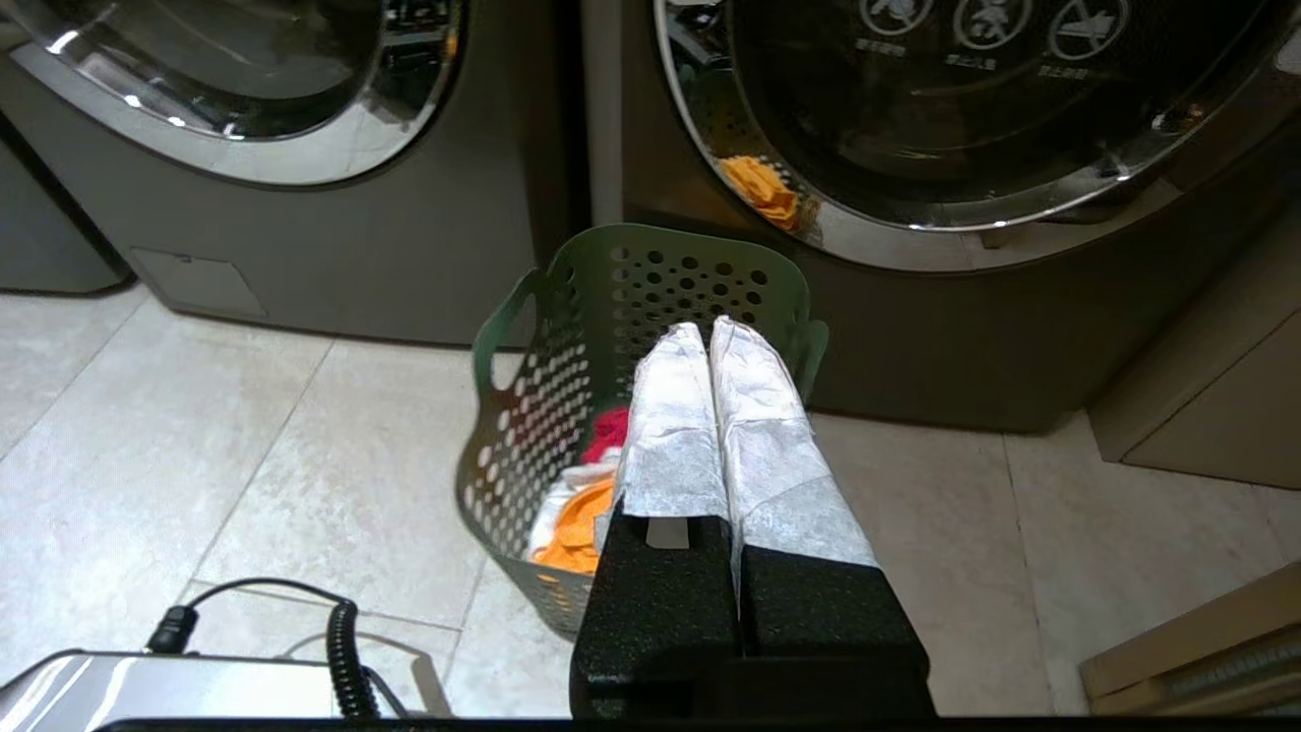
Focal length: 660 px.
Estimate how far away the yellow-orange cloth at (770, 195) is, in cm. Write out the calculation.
True size ≈ 9.7 cm
Endpoints: (735, 157), (797, 224)
Size in the image = √((797 − 735)² + (224 − 157)²) = 91 px
Depth = focal length × true size ÷ size in the image = 660 × 9.7 ÷ 91 = 70.4 cm
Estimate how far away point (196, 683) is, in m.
0.47
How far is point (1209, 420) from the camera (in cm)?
82.5
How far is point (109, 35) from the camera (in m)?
0.67
